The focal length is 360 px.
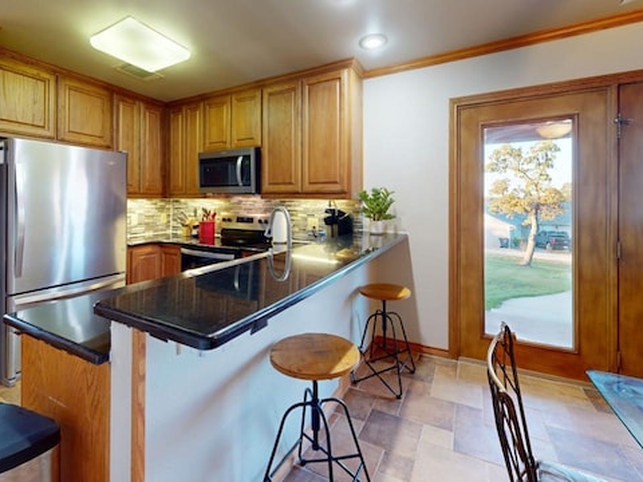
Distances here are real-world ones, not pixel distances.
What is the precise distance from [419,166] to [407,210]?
0.38m

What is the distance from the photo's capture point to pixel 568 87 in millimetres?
2608

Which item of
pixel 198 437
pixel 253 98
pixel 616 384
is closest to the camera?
pixel 198 437

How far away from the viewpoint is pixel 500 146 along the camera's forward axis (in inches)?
112

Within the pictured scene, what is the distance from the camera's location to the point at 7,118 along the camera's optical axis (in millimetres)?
2666

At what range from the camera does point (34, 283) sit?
8.15 ft

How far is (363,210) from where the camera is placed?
3.16 meters

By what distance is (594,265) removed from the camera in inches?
102

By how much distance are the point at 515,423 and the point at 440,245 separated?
2.26m

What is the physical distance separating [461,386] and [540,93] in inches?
86.2

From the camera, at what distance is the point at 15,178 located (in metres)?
2.33

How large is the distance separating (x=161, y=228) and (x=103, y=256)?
148 cm

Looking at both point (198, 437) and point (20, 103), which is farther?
point (20, 103)

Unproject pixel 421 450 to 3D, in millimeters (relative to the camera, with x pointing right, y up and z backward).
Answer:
(516, -1091, -1896)

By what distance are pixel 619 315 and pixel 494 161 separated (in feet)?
4.44

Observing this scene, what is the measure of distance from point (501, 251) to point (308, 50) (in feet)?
7.12

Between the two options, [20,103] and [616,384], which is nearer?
[616,384]

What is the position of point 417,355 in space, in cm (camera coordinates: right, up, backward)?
(81, -98, -310)

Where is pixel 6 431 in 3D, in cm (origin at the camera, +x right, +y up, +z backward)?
(-93, -56, -101)

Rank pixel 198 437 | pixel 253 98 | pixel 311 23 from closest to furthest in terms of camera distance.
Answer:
pixel 198 437 → pixel 311 23 → pixel 253 98

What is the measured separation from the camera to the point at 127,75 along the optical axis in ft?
10.6

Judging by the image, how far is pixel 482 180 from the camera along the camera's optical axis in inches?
114

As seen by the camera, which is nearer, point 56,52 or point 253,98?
point 56,52
